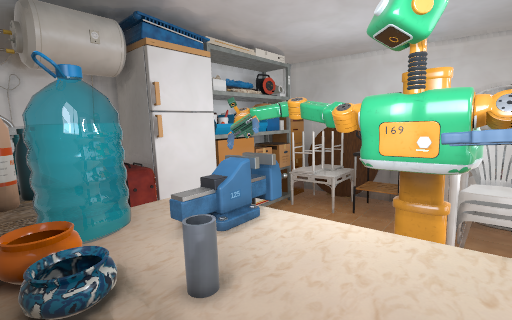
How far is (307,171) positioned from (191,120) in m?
1.691

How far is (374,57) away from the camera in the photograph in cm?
351.3

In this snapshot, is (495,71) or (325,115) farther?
(495,71)

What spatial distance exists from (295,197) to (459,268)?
3532 mm

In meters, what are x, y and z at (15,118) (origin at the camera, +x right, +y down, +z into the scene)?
(-1.697, -0.293, 1.890)

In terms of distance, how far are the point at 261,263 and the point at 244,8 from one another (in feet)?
7.188

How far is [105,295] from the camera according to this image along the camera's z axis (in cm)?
38.6

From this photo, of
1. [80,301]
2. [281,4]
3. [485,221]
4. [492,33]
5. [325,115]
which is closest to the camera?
[80,301]

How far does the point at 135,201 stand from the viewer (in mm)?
1875

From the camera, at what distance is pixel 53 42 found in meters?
1.687

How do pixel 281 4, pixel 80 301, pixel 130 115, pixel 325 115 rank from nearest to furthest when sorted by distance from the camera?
1. pixel 80 301
2. pixel 325 115
3. pixel 281 4
4. pixel 130 115

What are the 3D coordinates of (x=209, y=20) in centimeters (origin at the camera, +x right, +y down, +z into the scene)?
(-41.4, -124.1, 238.2)

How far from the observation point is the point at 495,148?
2050 mm

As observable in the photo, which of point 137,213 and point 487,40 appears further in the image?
point 487,40

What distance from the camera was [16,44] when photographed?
1654 mm

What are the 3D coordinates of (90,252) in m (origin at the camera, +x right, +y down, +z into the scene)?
(-0.269, 0.151, 0.436)

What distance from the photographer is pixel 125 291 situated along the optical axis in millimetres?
413

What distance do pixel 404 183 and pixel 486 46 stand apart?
301.0 centimetres

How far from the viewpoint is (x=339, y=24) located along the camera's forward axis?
254.8 cm

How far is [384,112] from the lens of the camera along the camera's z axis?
0.693m

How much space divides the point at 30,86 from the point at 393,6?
7.753 ft

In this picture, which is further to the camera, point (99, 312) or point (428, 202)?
point (428, 202)

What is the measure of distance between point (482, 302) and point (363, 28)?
9.345ft
